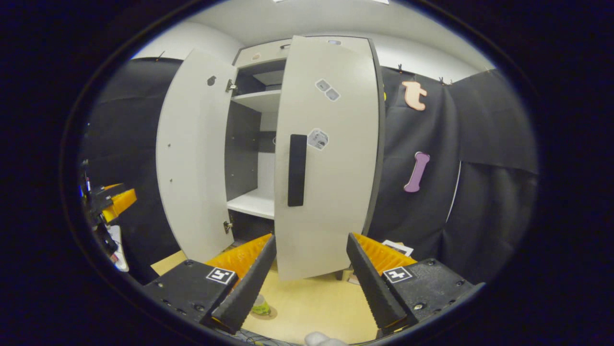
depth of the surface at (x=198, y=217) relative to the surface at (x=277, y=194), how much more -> Roughly 6.2 centimetres.
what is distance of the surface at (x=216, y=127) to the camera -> Roughly 41.5 centimetres.
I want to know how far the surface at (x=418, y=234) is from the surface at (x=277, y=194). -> Roughly 109.1 centimetres.
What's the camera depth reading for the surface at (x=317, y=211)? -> Roughly 34.4 centimetres.
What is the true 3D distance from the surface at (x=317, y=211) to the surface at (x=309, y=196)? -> Roughly 4.8 centimetres.
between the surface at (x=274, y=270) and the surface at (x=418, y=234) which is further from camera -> The surface at (x=418, y=234).
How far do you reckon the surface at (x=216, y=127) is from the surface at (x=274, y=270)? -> Roughly 70.5 centimetres.
